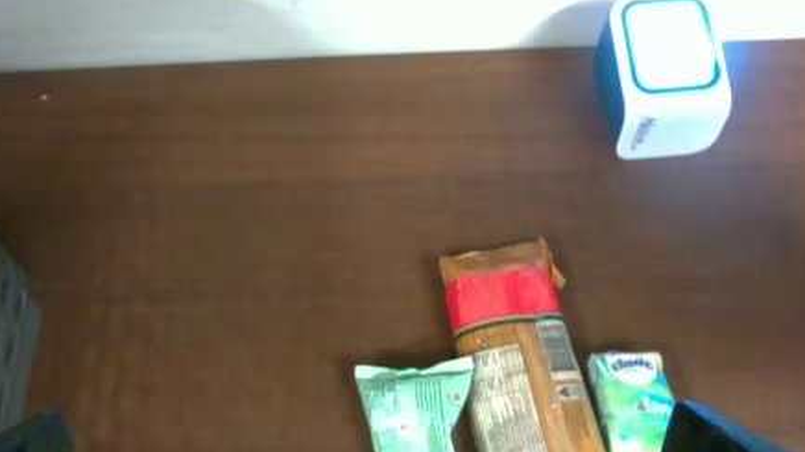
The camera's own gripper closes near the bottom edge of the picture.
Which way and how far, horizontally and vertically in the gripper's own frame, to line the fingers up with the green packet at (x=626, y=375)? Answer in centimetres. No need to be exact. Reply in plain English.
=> To line the gripper up with the green packet at (x=626, y=375) in its own frame, it should move 18 centimetres to the right and 20 centimetres down.
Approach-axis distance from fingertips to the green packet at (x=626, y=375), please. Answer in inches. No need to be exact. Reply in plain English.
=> In the gripper's forward direction, the gap from the tips to the green packet at (x=626, y=375) measures 10 inches.
